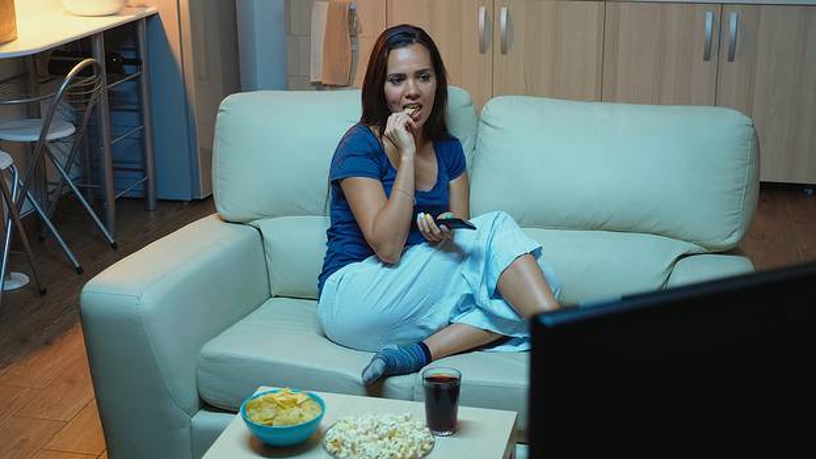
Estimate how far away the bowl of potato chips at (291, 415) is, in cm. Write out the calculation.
Opposite edges: (239, 411), (325, 411)
Real span ≈ 15.5 cm
Span in pixels = 325 - 239 = 86 px
Focal length ≈ 1120 px
Depth = focal length * real span / span in pixels = 1120 * 15.5 / 86 = 201.9 cm
